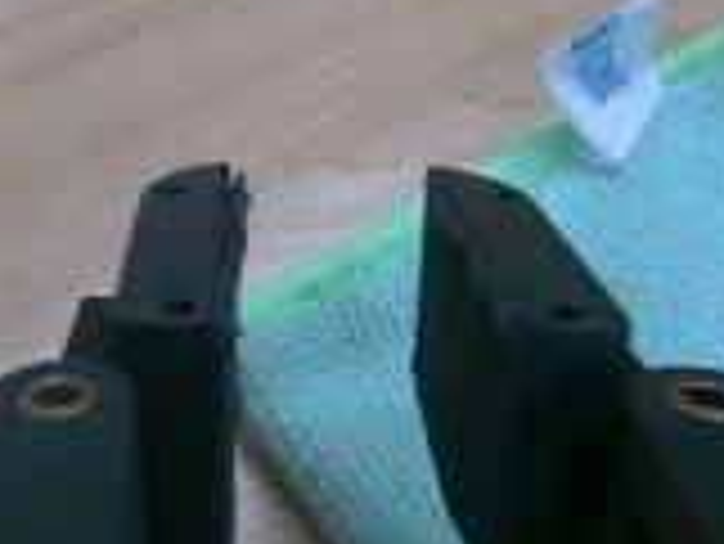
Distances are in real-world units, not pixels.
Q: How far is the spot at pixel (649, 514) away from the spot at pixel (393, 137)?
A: My estimate is 11.0 cm.
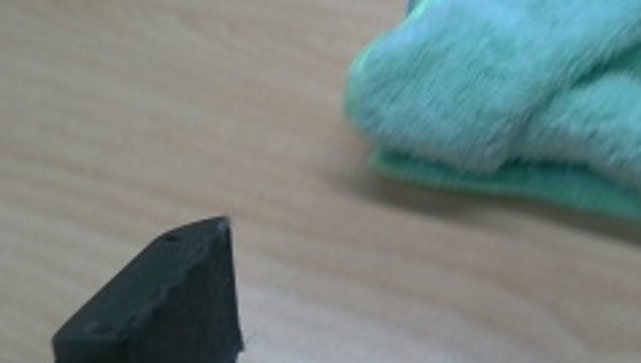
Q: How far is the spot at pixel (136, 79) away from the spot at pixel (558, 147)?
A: My estimate is 18.9 cm.
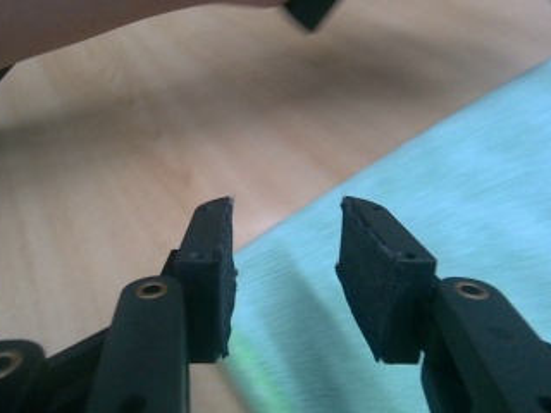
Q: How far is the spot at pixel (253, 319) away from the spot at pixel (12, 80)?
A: My estimate is 25.8 cm.
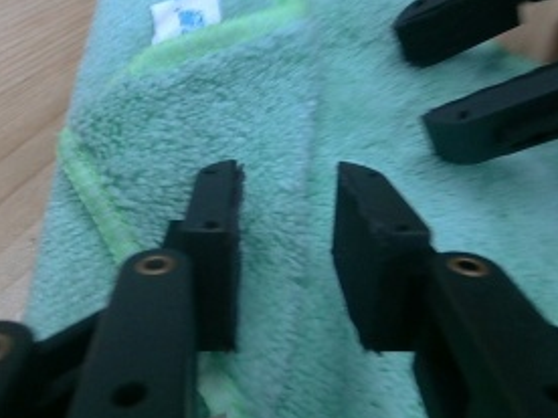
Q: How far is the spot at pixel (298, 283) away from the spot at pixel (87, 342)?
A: My estimate is 5.0 cm.
